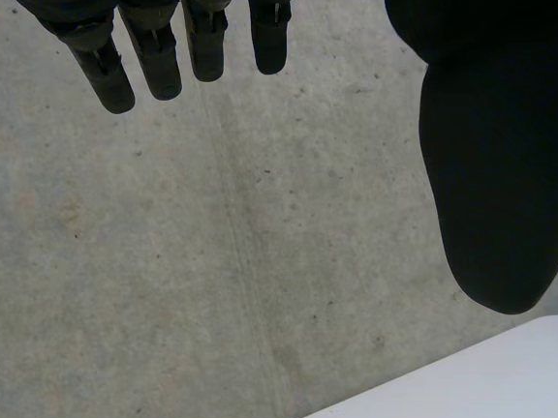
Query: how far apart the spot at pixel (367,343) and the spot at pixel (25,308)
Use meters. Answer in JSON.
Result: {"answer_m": 0.556}
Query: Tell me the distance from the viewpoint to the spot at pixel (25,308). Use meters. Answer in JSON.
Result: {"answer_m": 0.535}
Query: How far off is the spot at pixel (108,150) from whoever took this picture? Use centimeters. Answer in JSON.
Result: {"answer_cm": 61.1}
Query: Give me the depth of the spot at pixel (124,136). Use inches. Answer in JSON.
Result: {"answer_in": 24.5}
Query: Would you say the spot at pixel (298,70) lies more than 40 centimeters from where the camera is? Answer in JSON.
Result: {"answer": true}
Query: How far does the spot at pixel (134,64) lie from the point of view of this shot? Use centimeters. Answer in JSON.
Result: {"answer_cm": 64.9}
